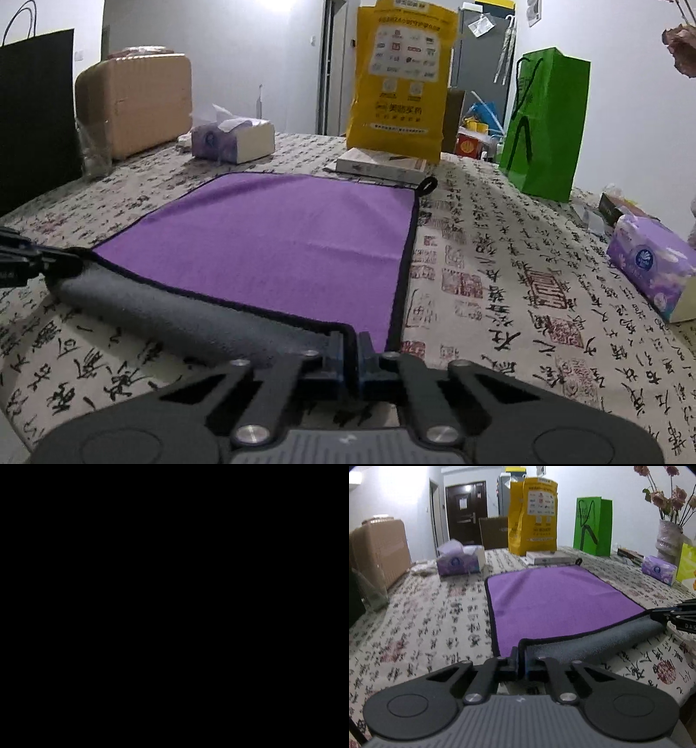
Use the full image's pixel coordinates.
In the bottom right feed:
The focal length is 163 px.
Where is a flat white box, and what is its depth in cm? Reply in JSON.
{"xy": [548, 558], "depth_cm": 48.9}
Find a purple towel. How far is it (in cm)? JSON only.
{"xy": [550, 598], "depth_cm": 29.7}
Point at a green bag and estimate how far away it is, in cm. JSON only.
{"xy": [592, 525], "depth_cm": 58.1}
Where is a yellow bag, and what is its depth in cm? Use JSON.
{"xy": [533, 515], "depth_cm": 49.9}
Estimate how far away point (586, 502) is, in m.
0.565
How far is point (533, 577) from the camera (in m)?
0.383
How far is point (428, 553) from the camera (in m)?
2.569
